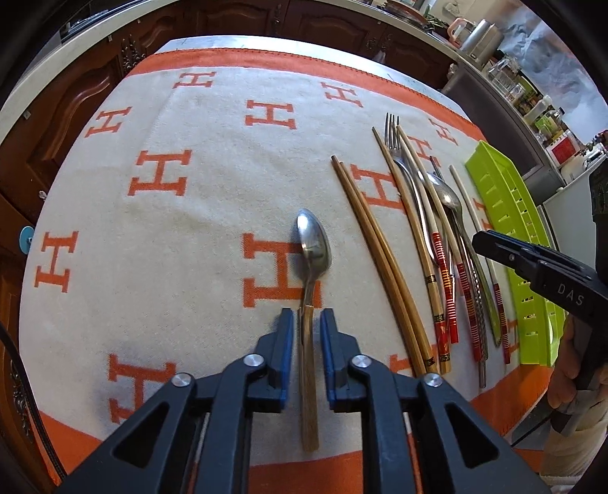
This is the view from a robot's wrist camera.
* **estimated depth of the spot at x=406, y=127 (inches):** 9
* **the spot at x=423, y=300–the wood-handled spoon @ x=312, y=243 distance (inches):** 4
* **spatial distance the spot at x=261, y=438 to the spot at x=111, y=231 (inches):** 6
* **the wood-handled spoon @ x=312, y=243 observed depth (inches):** 5
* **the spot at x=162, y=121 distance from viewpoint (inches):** 6
